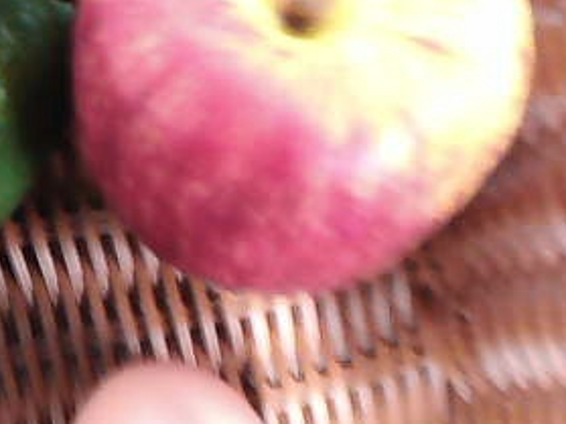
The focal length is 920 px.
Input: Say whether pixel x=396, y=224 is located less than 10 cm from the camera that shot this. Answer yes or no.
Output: No
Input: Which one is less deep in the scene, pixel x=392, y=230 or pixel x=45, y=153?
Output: Pixel x=392, y=230
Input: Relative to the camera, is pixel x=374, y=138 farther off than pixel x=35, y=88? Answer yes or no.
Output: No
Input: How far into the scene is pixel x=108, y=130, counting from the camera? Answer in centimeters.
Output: ~13.3 cm
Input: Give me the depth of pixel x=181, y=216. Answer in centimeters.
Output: ~13.3 cm
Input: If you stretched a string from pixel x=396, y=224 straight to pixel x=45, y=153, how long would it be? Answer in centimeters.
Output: ~6.5 cm
